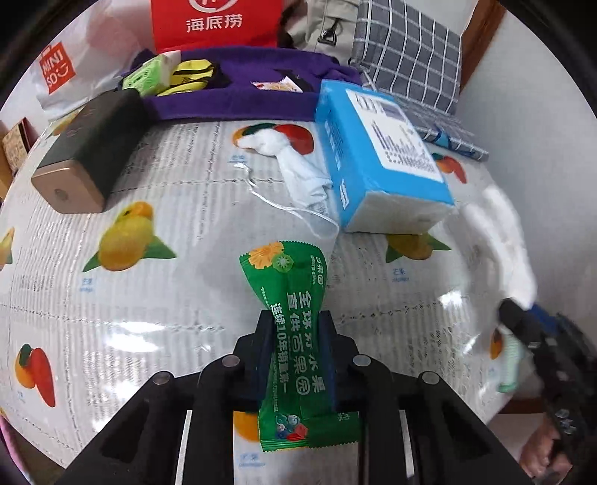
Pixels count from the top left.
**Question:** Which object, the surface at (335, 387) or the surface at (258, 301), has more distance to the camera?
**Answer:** I'd go with the surface at (258, 301).

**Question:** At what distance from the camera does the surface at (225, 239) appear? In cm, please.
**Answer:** I'd estimate 16.0 cm.

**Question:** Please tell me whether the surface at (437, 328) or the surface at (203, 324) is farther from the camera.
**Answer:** The surface at (437, 328) sits farther back.

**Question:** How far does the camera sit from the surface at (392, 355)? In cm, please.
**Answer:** About 14.6 cm from the camera.

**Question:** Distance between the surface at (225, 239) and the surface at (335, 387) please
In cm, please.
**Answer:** Roughly 12.6 cm.

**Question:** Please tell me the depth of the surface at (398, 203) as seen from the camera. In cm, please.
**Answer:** It's roughly 14.1 cm from the lens.

